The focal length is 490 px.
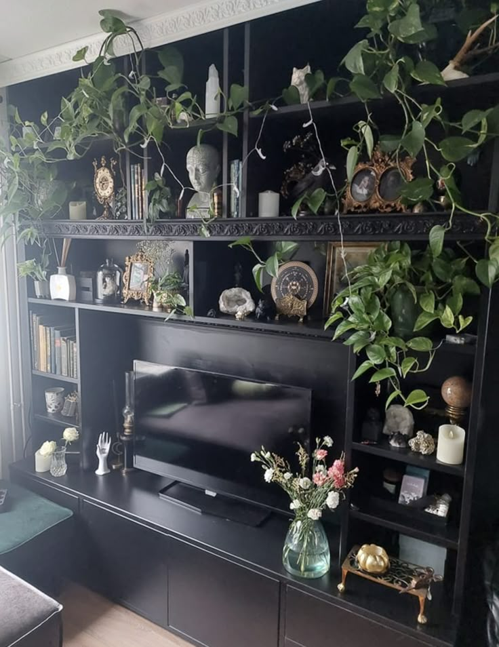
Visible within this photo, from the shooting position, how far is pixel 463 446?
1.52m

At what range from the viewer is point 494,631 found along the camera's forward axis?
4.41 feet

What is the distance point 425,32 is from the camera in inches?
51.1

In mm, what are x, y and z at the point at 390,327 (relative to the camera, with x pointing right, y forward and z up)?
(429, 1502, -11)

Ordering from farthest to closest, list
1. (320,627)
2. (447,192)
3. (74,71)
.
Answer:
(74,71) > (320,627) > (447,192)

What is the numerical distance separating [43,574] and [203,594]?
773 mm

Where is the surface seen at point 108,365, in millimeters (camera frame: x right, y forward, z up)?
(-703, 2463, -207)

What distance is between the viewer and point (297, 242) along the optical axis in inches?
70.6

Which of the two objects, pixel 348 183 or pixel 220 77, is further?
pixel 220 77

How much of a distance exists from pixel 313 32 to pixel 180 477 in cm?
187

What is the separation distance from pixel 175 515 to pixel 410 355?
1.15 m

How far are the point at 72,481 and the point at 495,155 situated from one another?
2.16m

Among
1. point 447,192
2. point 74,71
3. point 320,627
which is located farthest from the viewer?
point 74,71

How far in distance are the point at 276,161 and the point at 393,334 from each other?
0.80 metres

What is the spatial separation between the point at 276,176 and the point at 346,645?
64.7 inches

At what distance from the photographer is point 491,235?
1355mm

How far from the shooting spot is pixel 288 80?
1826 millimetres

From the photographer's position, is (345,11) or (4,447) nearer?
(345,11)

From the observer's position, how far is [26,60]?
2217mm

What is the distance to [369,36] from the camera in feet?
4.72

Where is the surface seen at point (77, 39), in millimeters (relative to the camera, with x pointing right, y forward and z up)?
(-699, 2012, 1153)

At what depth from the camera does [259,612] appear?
5.75 feet

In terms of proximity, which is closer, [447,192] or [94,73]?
[447,192]
